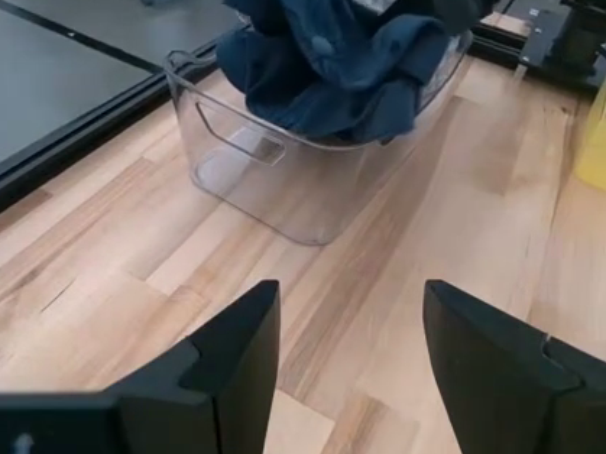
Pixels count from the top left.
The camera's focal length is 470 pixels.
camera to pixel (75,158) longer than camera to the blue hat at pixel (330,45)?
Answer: Yes.
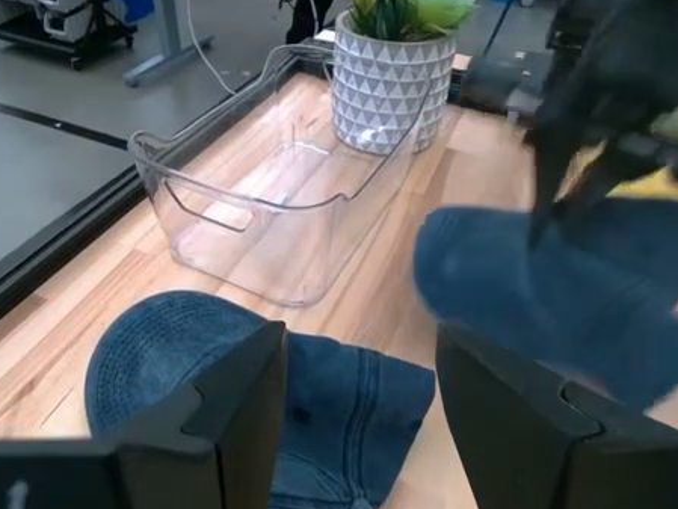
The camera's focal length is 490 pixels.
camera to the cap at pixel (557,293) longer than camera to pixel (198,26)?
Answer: No.
